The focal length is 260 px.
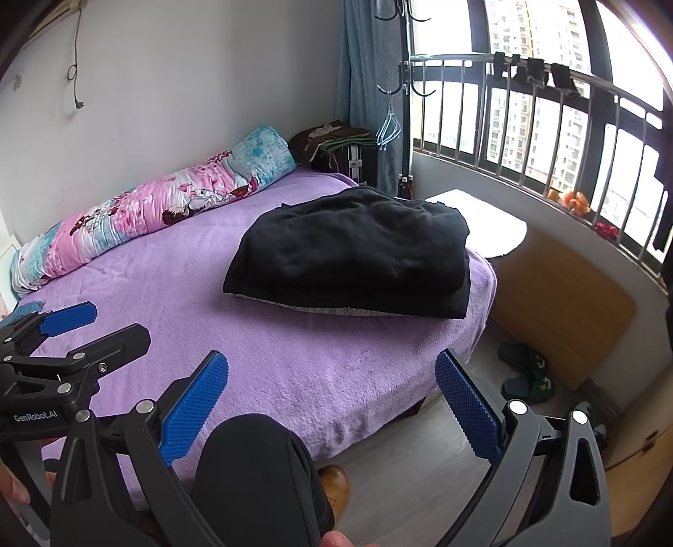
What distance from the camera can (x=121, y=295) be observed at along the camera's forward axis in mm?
600

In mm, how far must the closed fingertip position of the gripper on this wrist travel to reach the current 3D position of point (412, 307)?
400

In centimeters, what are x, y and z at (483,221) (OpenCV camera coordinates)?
(53.0, -21.2, 80.3)

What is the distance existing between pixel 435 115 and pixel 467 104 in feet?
0.743

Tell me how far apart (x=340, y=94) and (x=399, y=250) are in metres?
1.597

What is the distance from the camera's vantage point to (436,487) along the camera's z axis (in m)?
0.587

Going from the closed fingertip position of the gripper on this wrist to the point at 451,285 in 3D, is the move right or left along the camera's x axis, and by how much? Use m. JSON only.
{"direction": "right", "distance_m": 0.229}

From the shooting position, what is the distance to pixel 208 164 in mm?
1169

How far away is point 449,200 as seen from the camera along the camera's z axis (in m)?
0.928

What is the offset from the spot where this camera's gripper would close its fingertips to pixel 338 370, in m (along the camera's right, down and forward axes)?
(0.008, 0.135, 0.350)

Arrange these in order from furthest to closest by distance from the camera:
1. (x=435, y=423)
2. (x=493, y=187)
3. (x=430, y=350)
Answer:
(x=493, y=187)
(x=435, y=423)
(x=430, y=350)

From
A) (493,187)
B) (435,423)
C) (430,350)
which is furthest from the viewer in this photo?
(493,187)

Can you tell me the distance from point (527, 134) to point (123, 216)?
194.3 cm

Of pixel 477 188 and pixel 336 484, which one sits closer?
pixel 336 484

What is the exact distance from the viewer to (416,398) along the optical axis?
563mm

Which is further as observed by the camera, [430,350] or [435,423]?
[435,423]

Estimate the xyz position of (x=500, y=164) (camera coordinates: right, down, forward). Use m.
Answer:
(0.850, -0.595, 1.037)

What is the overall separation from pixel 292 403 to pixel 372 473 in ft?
1.538

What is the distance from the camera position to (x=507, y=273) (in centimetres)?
106.4

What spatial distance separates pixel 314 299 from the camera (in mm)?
537

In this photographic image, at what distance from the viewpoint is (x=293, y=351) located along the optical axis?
20.21 inches

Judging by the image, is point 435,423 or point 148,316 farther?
point 435,423

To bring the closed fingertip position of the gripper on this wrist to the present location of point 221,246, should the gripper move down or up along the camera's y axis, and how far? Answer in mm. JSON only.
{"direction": "up", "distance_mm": 147}

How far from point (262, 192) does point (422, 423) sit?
1137 millimetres

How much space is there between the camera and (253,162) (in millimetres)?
1186

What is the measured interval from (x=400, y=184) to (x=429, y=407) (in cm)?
101.4

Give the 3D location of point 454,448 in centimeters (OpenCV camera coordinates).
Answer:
(41.2, 57.0, 68.5)
